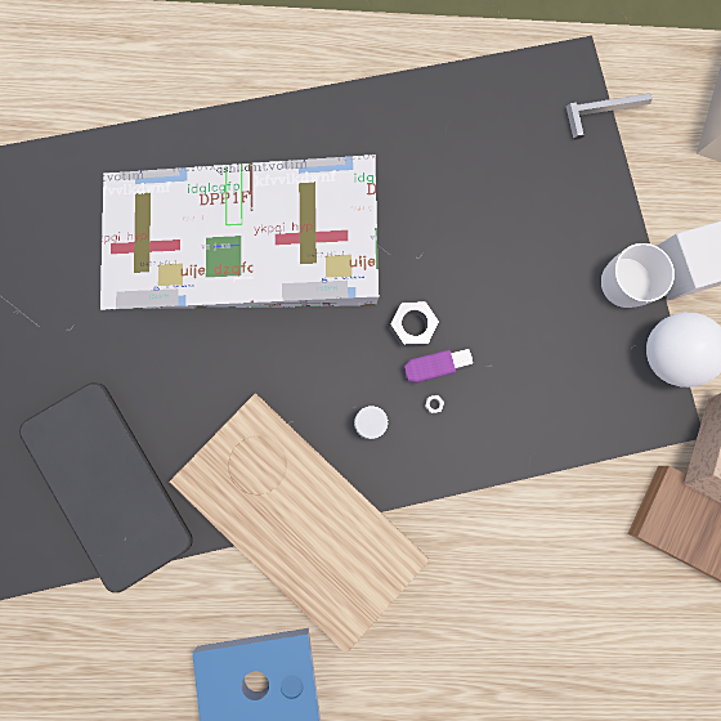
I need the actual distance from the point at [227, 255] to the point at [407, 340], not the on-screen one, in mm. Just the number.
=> 153
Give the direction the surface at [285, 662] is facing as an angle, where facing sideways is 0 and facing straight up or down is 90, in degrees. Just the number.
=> 90
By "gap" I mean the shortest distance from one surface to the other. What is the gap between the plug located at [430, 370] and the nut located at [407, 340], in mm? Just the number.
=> 8
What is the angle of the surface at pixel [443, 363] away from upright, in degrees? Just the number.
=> 90
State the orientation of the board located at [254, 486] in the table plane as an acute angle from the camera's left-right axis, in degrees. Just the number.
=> 43
